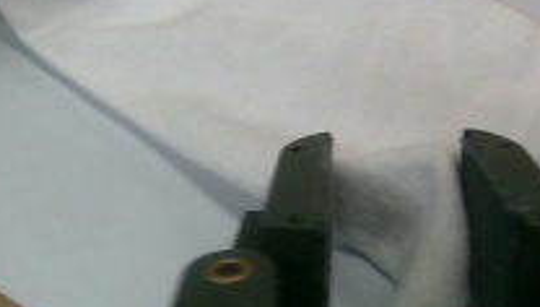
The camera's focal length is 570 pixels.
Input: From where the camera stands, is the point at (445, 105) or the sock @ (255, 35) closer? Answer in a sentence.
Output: The point at (445, 105) sits closer.
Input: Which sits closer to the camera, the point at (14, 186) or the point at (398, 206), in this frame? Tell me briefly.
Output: The point at (398, 206), by the look of it.
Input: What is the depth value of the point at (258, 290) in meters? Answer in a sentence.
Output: The camera is 0.064 metres from the point at (258, 290).
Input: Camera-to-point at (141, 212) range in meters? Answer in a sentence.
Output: The depth is 0.129 metres.
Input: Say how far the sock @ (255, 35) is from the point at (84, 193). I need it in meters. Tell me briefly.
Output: Close to 0.055 metres.
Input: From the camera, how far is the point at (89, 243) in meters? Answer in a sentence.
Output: I'd estimate 0.127 metres.
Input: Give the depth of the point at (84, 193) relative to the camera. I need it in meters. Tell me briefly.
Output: About 0.136 metres.
